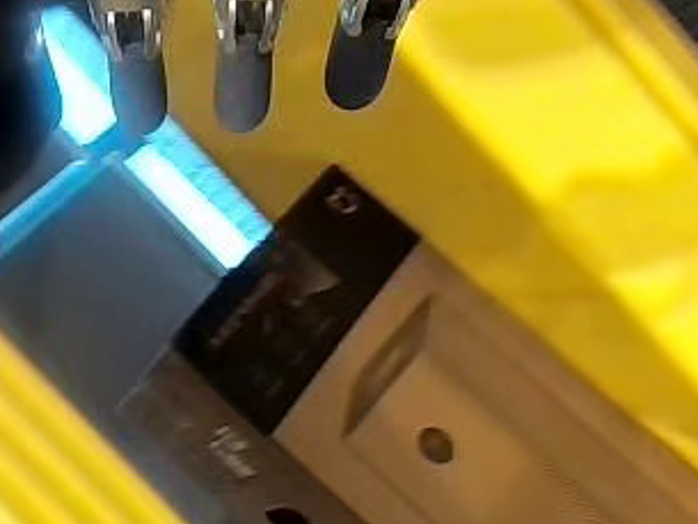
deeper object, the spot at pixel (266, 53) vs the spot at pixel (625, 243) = spot at pixel (625, 243)
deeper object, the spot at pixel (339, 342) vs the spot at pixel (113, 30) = spot at pixel (339, 342)
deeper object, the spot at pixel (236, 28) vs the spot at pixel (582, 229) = spot at pixel (582, 229)
